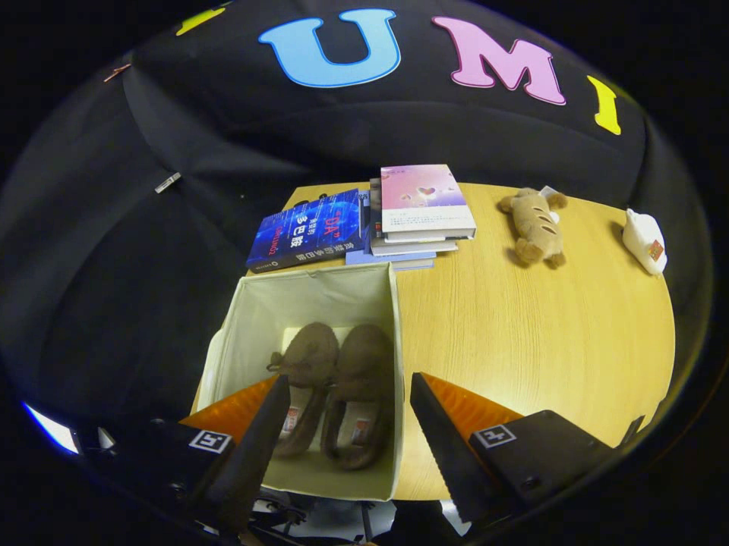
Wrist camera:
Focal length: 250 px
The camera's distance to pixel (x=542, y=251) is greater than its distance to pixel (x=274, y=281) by 7.3 cm.
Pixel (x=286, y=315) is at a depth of 36.7 cm.
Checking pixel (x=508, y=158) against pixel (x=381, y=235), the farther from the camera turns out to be pixel (x=508, y=158).
